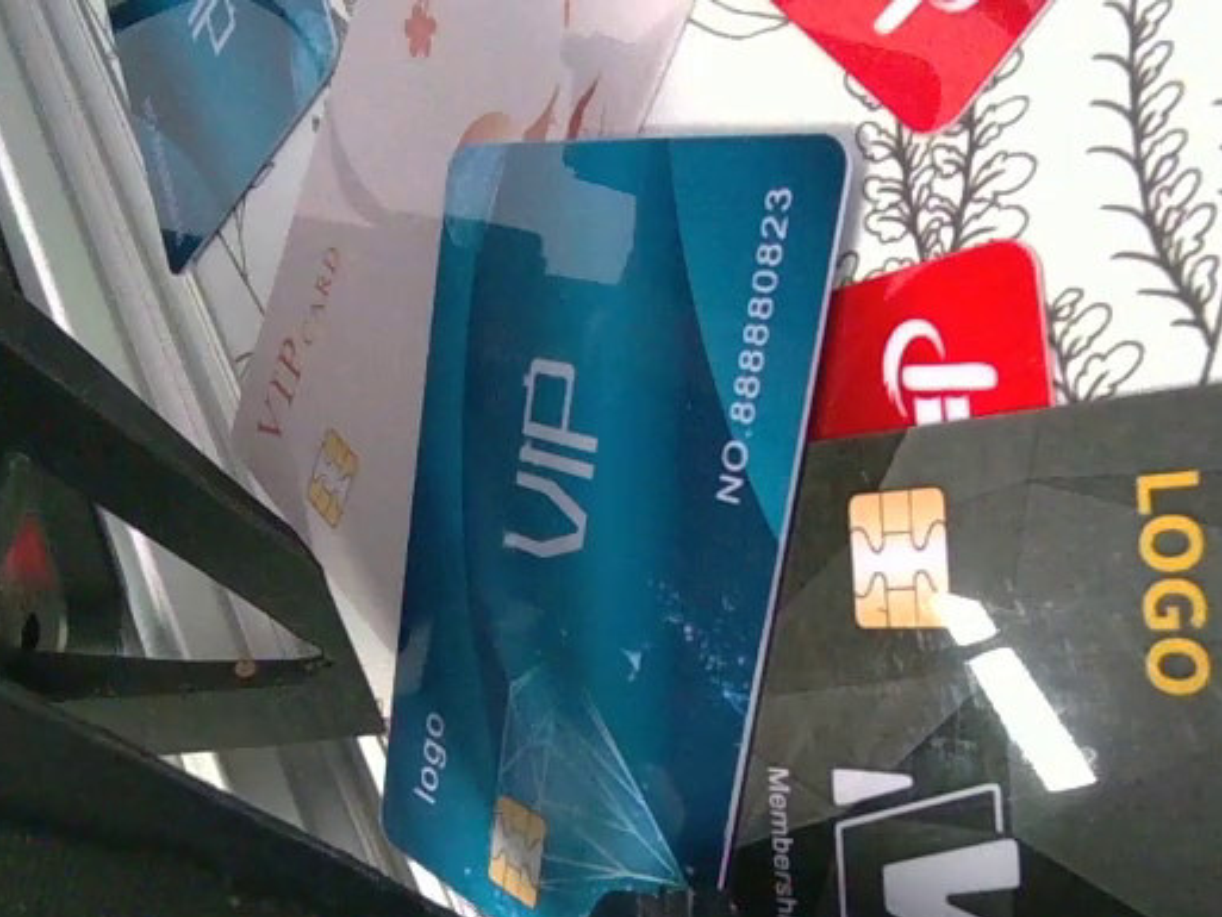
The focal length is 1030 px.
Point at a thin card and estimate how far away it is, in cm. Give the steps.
Pixel: (939, 327)
Opposite edges: (825, 354), (1044, 321)
Size in the image = sqrt((1044 - 825)**2 + (354 - 321)**2) = 221 px
Real size ~ 1.8 cm
Distance = focal length * real size / size in the image = 1030 * 1.8 / 221 = 8.4 cm
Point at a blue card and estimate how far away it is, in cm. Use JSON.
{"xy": [637, 251], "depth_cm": 9.9}
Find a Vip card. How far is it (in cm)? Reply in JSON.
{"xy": [1015, 863], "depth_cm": 7.8}
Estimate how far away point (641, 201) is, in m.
0.098
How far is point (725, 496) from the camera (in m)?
0.093
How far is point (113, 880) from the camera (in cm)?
7.3
